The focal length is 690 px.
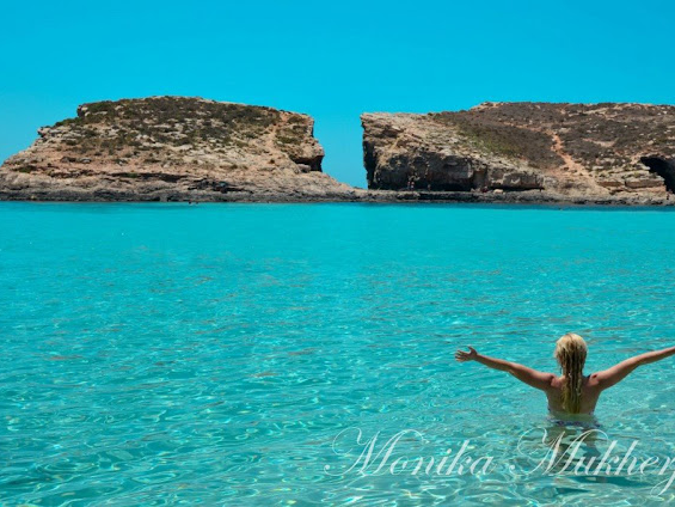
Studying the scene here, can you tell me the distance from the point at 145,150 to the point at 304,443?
60760mm

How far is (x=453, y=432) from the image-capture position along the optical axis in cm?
566

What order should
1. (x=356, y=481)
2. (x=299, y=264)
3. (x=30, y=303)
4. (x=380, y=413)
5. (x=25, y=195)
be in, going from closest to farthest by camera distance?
(x=356, y=481) → (x=380, y=413) → (x=30, y=303) → (x=299, y=264) → (x=25, y=195)

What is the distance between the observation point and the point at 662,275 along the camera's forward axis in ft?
51.0

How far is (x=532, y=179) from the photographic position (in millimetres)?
65673

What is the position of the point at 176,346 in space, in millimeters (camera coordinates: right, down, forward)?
(-2006, 1152, 8647)

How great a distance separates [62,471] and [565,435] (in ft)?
12.0

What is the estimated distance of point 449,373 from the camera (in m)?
7.50

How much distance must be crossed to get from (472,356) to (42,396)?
422 cm

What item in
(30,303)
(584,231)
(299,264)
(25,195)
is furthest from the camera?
(25,195)

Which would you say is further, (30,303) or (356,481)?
(30,303)

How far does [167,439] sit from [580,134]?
78.6 meters

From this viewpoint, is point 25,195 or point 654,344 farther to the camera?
point 25,195

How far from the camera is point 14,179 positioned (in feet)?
188

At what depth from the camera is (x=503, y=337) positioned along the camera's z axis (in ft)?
29.9

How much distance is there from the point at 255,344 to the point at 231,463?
12.2ft

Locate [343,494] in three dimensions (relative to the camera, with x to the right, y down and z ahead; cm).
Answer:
(4, 157, 451)

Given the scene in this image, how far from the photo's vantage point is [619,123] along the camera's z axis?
7861 centimetres

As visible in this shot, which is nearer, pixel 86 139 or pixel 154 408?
pixel 154 408

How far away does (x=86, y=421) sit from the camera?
586 centimetres

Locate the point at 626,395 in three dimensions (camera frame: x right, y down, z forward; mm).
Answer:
(2797, 1370, 6645)

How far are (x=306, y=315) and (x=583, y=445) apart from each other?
19.8 ft

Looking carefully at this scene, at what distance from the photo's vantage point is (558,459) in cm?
493
